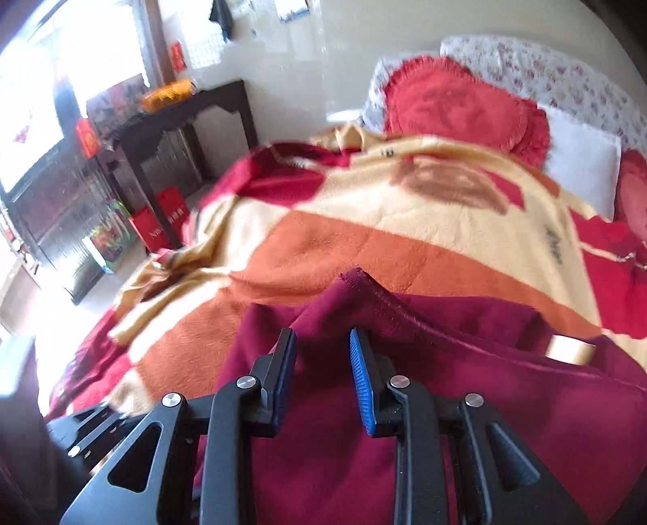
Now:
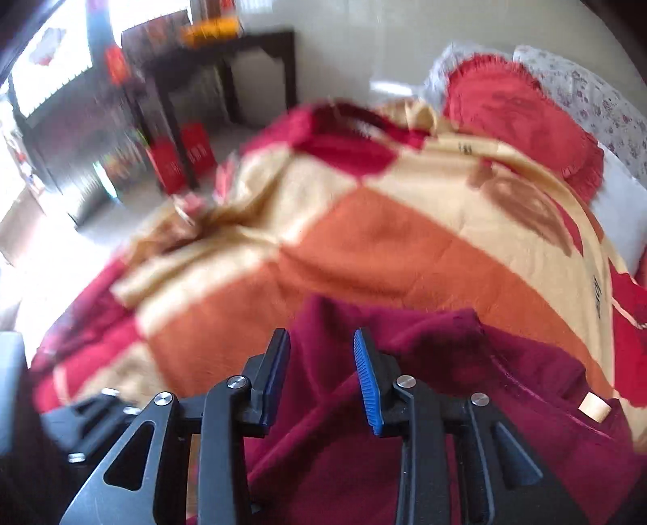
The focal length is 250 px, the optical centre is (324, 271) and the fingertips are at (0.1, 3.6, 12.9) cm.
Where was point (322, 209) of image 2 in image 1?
[261, 238]
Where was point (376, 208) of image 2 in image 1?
[304, 225]
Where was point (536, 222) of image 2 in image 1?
[461, 195]
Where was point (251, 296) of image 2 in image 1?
[211, 318]
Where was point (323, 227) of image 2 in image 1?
[262, 252]
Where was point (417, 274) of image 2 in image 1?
[337, 269]
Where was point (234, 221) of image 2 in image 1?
[196, 262]
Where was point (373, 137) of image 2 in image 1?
[306, 167]
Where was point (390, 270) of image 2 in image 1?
[314, 272]
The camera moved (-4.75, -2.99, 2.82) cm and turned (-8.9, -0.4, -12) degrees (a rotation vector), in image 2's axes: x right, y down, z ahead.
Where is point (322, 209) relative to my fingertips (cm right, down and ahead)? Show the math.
In image 1: (261, 238)
Lens distortion: small
With the camera's turn undone = (261, 238) rotated by (8.9, 0.4, 12) degrees = (273, 185)
Parallax in x = 273 - 322 = -49 px
Pixels from centre = 273 - 324 = -51 px
Depth = (focal length * move right - pixels from centre * move ahead) / parallax = (250 * (-4.75) - (-51) * 2.82) / (-49) = (-1187.5 - (-143.82)) / (-49) = -1043.68 / (-49) = 21.3 cm
Right of the camera = (x - centre x) * depth / focal length = (322 - 324) * 21.3 / 250 = -0.2 cm
Down from the camera = (y - centre y) * depth / focal length = (209 - 271) * 21.3 / 250 = -5.3 cm
From the fingertips = (right, down, depth) - fingertips = (-0.2, -5.3, 21.3) - (0.1, 3.6, 12.9) = (-0.3, -8.9, 8.4) cm
Between the fingers? no
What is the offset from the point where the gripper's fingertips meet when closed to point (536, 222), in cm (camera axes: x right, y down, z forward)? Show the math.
In image 1: (461, 195)
Lens distortion: too large to triangulate
Estimated depth ~ 16.3 cm
Right of the camera ~ 19.4 cm
Down from the camera ~ -4.5 cm
From the fingertips = (right, down, depth) - fingertips = (19.4, -4.5, 16.3) - (0.1, 3.6, 12.9) = (19.3, -8.1, 3.4) cm
Between the fingers? no
